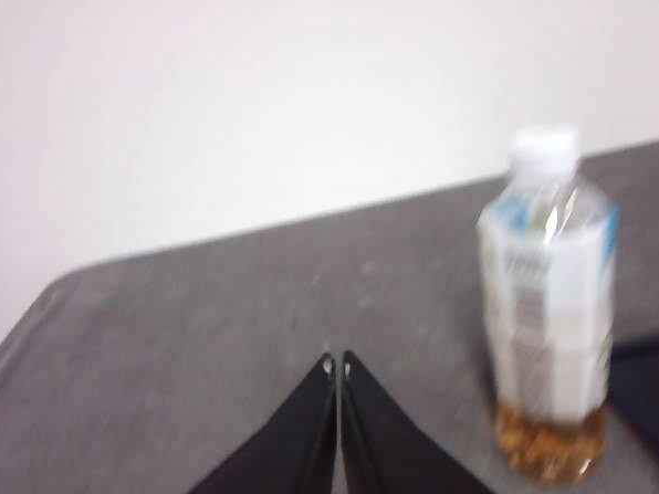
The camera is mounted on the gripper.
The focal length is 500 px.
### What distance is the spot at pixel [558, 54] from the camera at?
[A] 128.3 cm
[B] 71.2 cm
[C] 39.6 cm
[B]

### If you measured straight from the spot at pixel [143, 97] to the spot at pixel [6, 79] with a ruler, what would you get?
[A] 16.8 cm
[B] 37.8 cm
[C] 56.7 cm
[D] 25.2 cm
[A]

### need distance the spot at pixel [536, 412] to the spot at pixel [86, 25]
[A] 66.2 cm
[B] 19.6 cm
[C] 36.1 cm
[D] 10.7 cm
[A]

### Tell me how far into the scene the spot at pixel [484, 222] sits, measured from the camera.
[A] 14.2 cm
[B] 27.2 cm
[B]

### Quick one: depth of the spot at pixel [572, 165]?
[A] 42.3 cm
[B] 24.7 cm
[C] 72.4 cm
[B]

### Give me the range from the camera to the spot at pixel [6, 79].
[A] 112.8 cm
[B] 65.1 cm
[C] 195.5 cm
[B]

